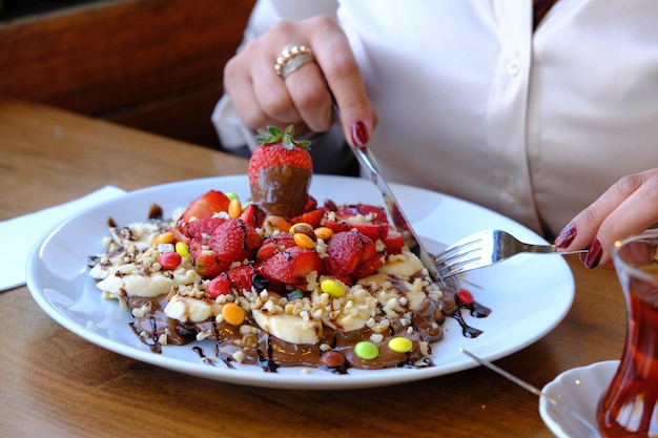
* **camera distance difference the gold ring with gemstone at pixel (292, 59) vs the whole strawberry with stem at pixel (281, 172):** 105mm.
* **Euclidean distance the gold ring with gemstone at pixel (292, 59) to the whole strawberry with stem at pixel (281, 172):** 129mm.
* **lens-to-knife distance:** 701mm.
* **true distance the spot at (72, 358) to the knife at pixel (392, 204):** 214mm.
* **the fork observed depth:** 625mm.
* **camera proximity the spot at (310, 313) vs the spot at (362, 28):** The spot at (310, 313).
